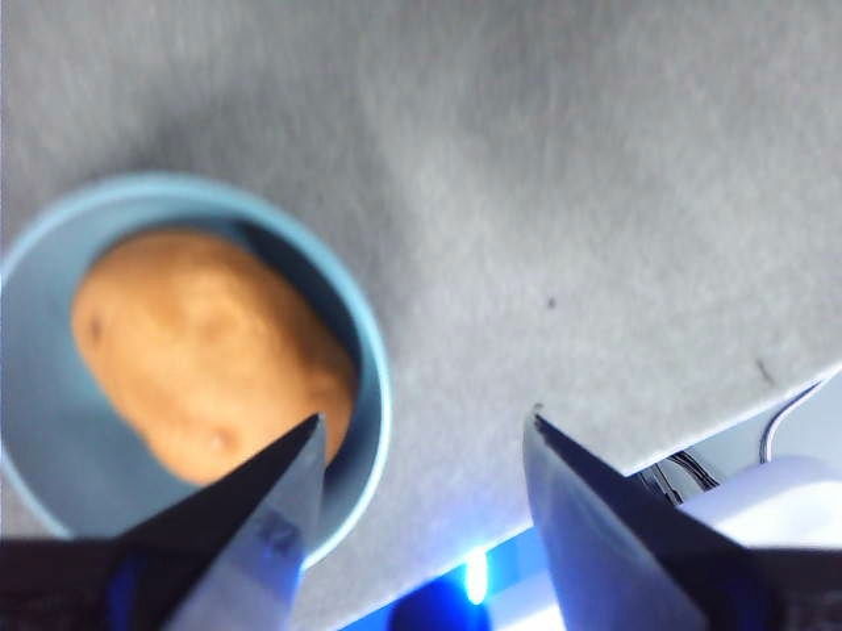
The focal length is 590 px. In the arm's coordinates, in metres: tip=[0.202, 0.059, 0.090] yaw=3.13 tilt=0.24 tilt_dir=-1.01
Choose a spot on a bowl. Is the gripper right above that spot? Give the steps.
Bowl: pixel (45, 381)
Where the gripper would land: (462, 341)
Offset right in the picture ≈ -0.131 m
Offset up in the picture ≈ -0.009 m
Picture right, in the arm's axes = (cos(yaw), sin(yaw)) = (cos(3.13), sin(3.13)) = (-1.000, 0.012)
Picture up, in the arm's axes = (-sin(yaw), cos(yaw)) = (-0.012, -1.000)
Move = offset right * picture right + offset up * picture up = -0.131 * (-1.000, 0.012) + (-0.009) * (-0.012, -1.000) = (0.131, 0.007) m
Target = tip + move = (0.202, 0.059) + (0.131, 0.007) = (0.333, 0.066) m
Distance to move = sqrt(0.131^2 + 0.007^2) = 0.131 m
Lined up (within 0.02 m)? 0.131 >= 0.02, so no
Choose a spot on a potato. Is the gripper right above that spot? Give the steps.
Potato: pixel (204, 347)
Where the gripper would land: (462, 341)
Offset right in the picture ≈ -0.068 m
Offset up in the picture ≈ 0.009 m
Picture right, in the arm's axes = (cos(yaw), sin(yaw)) = (cos(3.13), sin(3.13)) = (-1.000, 0.012)
Picture up, in the arm's axes = (-sin(yaw), cos(yaw)) = (-0.012, -1.000)
Move = offset right * picture right + offset up * picture up = -0.068 * (-1.000, 0.012) + 0.009 * (-0.012, -1.000) = (0.068, -0.010) m
Target = tip + move = (0.202, 0.059) + (0.068, -0.010) = (0.270, 0.049) m
Distance to move = sqrt(0.068^2 + (-0.010)^2) = 0.069 m
Lined up (within 0.02 m)? 0.069 >= 0.02, so no
